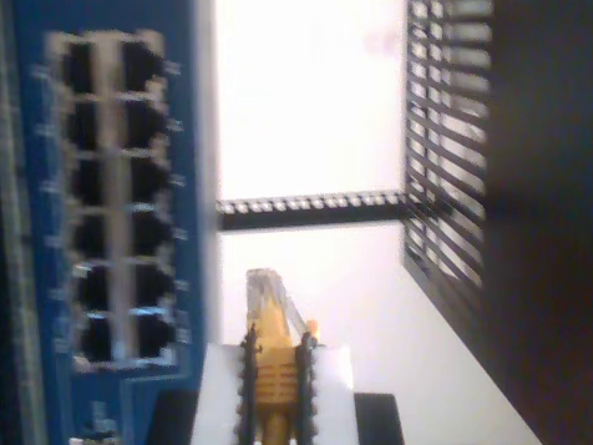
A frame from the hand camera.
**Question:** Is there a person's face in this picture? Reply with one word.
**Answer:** No

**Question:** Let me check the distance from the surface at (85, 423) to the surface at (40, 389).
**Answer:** Looks like 0.016 m.

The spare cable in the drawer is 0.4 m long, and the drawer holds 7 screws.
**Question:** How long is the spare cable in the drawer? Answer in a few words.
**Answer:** 0.4 m

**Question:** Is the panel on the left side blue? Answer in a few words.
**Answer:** Yes, it's blue.

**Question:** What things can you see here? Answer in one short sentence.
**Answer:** A blue panel with two columns of ports, a clear-tipped connector held by a gripper, a black slotted bar and a dark slatted frame.

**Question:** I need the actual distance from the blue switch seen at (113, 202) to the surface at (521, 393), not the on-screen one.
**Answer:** Roughly 0.287 m in a straight line.

